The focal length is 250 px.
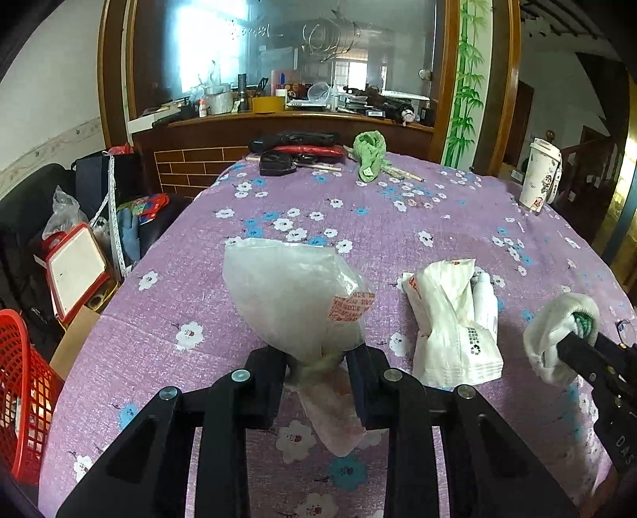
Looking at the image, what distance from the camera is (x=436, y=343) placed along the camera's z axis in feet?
0.41

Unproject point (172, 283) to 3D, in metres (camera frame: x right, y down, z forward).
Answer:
(-0.137, 0.017, 0.203)

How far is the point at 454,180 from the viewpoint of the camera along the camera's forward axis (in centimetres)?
49.8

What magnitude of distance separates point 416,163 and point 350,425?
0.61m

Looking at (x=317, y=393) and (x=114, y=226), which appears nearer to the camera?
(x=317, y=393)

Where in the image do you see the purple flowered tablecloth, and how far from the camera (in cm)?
(398,227), 29.9 cm

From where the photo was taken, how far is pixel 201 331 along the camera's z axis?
0.17m

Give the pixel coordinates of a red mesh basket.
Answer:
(24,395)

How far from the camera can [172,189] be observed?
90.2 centimetres

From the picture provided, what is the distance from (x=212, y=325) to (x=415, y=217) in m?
0.29

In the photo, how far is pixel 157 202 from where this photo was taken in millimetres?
768

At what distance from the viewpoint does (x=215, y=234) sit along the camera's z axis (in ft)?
0.87

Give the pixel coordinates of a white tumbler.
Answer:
[542, 175]

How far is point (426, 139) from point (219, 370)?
832mm

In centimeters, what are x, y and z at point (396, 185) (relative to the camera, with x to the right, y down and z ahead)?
(14.7, -14.6, 41.8)

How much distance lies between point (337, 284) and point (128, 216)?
0.95m

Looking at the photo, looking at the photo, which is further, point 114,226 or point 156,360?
point 114,226

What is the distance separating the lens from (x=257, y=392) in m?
0.07

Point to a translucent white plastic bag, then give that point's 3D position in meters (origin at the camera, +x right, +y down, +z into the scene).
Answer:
(291,291), at (-0.009, 0.009, 0.085)

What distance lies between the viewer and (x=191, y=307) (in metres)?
0.19

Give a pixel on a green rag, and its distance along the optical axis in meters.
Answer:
[372, 154], 0.442 meters

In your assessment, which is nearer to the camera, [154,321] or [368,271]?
[154,321]
